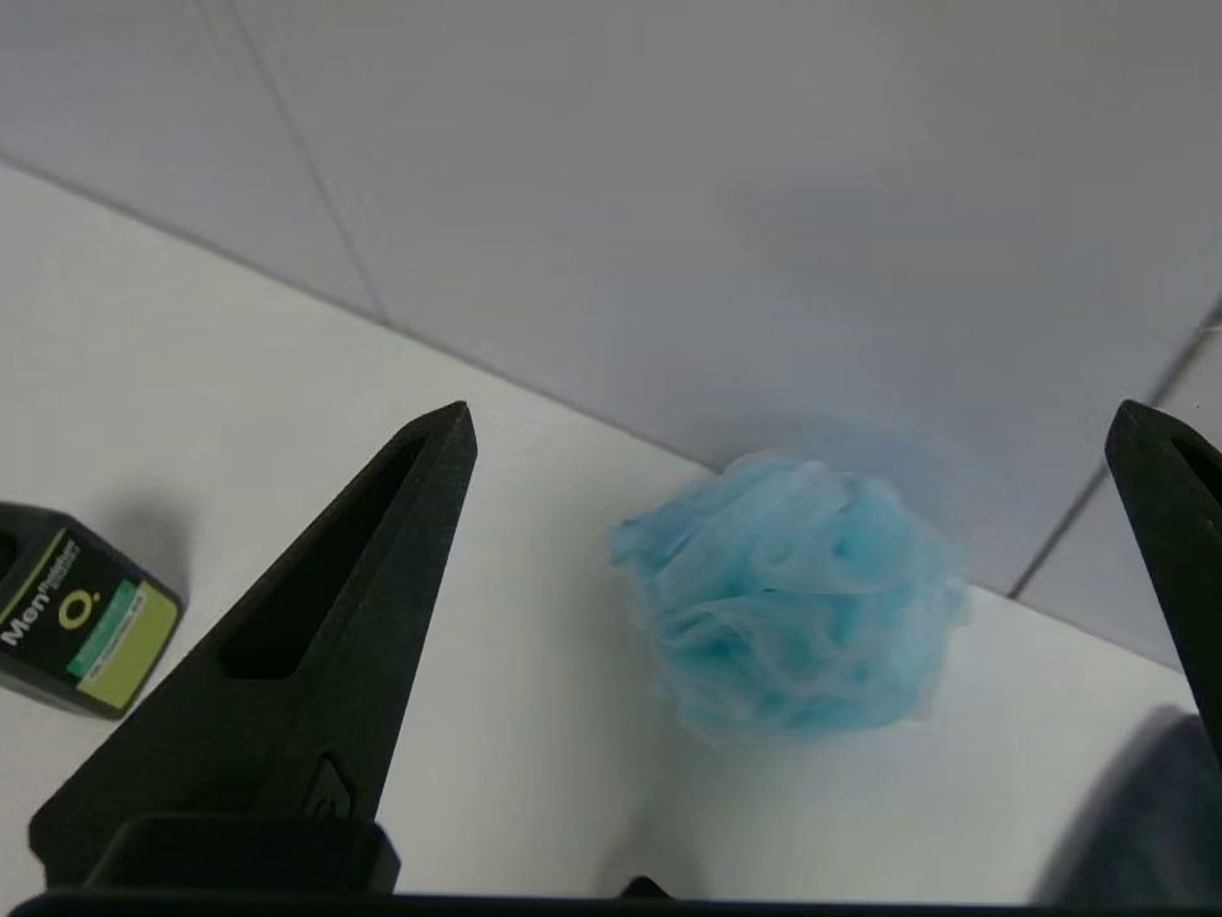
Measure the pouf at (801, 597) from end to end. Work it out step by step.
Physical span ≈ 13.9 cm
Edge pixels: (656, 656), (945, 540)
Span in pixels = √((945 − 656)² + (656 − 540)²) = 311 px
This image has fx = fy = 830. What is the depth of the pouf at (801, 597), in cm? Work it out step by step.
Depth = focal length × physical span / span in pixels = 830 × 13.9 / 311 = 37.1 cm
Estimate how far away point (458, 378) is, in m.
0.518
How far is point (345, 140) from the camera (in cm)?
38.8
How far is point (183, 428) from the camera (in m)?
0.474
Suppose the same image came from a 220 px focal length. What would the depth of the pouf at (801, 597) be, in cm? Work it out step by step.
Depth = focal length × physical span / span in pixels = 220 × 13.9 / 311 = 9.8 cm
